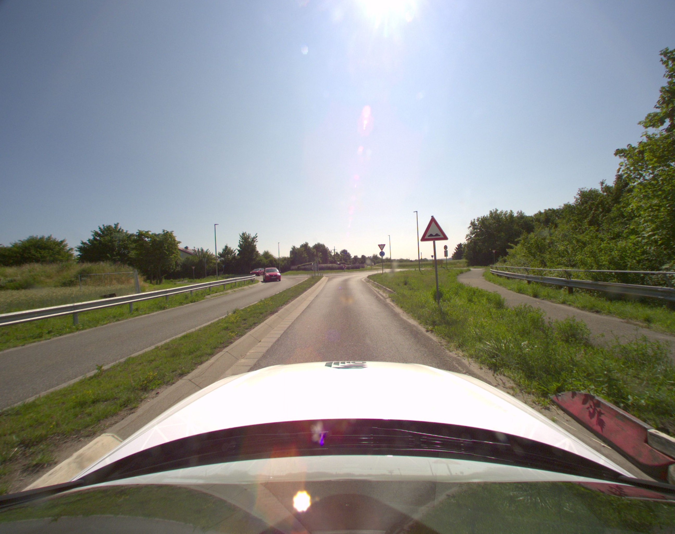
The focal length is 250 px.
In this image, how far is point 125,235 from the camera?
145ft

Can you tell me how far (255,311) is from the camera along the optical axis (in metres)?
6.24

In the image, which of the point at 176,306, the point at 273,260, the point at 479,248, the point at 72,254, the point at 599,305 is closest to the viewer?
the point at 599,305

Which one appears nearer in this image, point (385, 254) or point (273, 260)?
point (385, 254)

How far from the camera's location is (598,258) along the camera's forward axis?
9097mm

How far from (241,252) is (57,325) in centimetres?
5939

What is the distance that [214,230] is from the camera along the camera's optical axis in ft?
115

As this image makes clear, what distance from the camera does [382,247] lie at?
2828 cm

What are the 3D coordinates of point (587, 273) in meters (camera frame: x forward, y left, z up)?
(9.23, -8.95, -0.29)

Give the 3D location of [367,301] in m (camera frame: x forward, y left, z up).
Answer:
(9.15, -0.90, -1.26)

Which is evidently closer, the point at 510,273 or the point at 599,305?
the point at 599,305

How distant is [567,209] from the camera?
19992 mm

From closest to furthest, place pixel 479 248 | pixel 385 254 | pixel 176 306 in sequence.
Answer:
pixel 176 306, pixel 385 254, pixel 479 248

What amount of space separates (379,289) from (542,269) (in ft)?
30.5

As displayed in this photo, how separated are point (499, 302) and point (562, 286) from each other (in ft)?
21.4

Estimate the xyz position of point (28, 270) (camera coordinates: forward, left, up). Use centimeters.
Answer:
(3320, 4129, -62)

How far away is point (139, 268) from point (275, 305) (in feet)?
149

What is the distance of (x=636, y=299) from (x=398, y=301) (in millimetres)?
6192

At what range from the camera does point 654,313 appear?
226 inches

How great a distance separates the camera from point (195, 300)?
12755 millimetres

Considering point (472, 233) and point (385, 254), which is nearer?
point (385, 254)

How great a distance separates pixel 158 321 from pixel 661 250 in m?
14.1

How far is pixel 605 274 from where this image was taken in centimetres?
848
